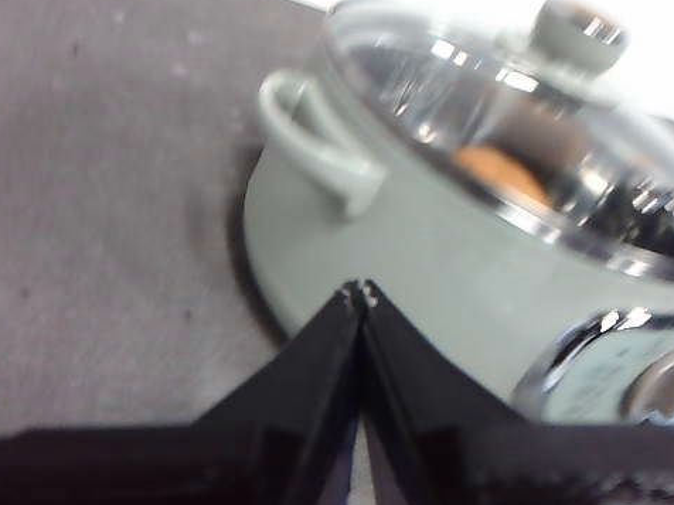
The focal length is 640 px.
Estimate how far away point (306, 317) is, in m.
0.297
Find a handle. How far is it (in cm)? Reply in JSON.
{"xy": [324, 150], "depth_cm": 25.0}
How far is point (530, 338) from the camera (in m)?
0.255
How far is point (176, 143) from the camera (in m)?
0.443
